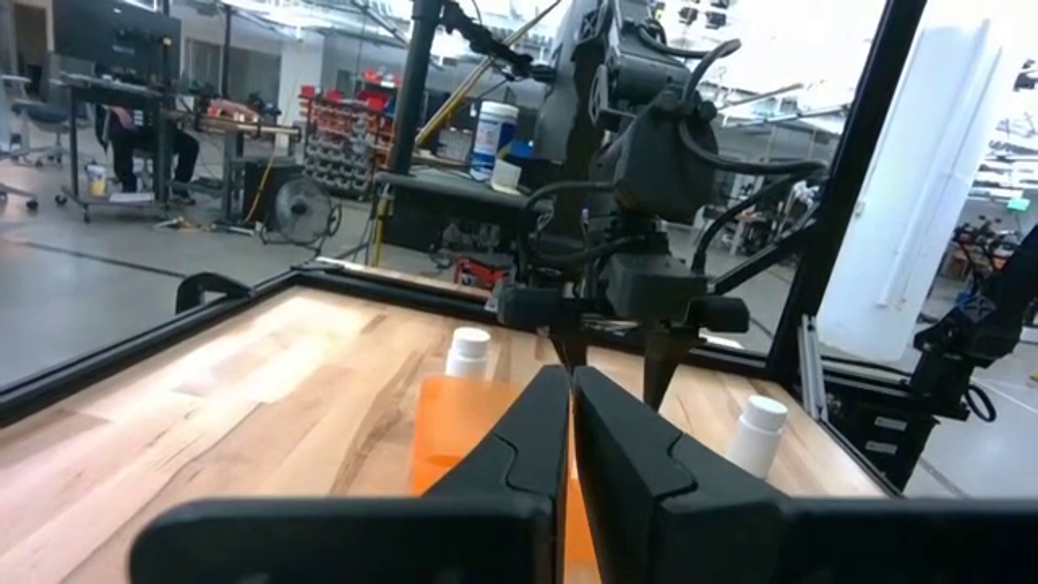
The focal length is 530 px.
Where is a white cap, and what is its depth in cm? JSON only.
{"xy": [763, 414], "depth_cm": 44.4}
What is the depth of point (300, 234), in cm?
375.8
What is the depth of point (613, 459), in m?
0.073
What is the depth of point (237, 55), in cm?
399.7
